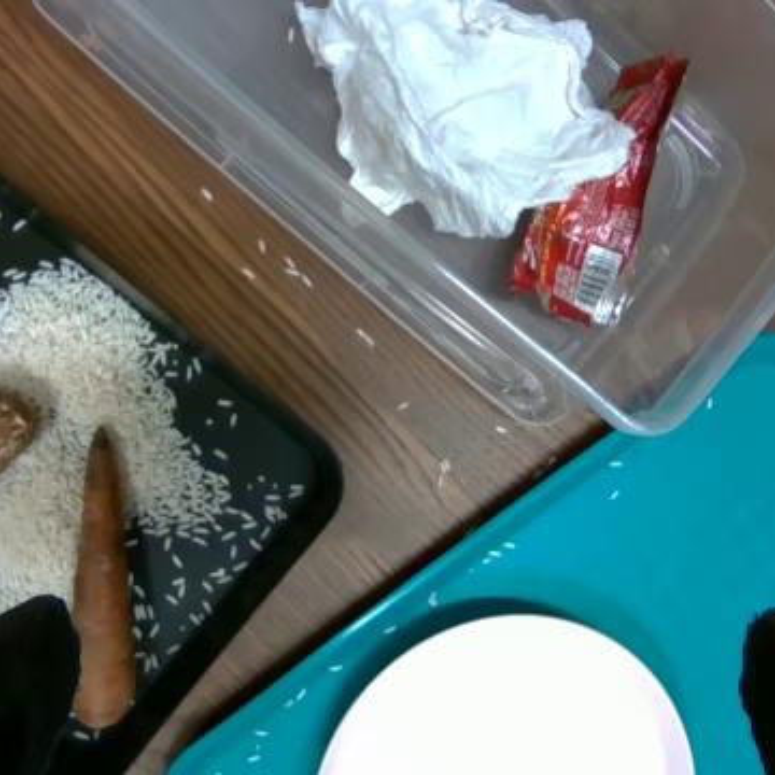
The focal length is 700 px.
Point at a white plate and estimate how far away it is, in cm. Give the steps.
Pixel: (519, 698)
Endpoints: (362, 695), (666, 695)
Size in the image = 666 - 362 = 304 px
Actual size ≈ 15.1 cm
Distance = focal length · actual size / size in the image = 700 · 15.1 / 304 = 34.8 cm
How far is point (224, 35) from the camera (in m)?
0.33
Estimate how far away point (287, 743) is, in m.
0.32
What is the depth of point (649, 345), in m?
0.35
